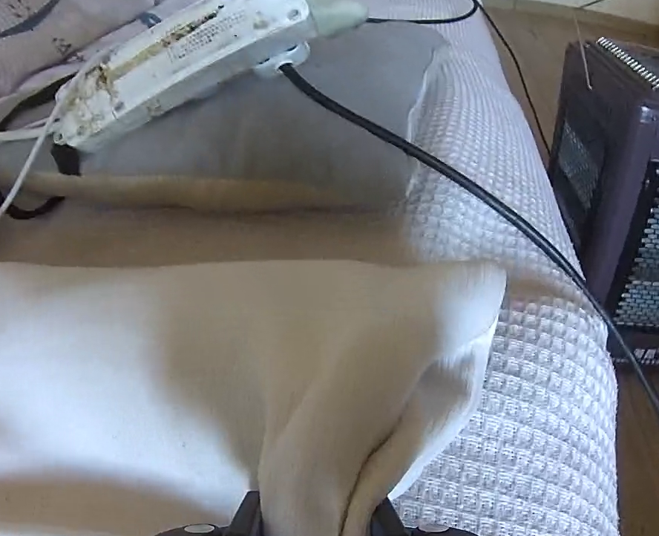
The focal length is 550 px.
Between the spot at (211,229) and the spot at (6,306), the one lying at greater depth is the spot at (211,229).
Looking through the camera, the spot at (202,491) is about 6 inches away.
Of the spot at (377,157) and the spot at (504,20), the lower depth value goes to the spot at (377,157).
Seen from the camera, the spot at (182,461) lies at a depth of 6 inches.
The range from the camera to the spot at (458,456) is 7 inches.
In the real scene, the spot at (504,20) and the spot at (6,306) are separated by 111 inches, point to point.
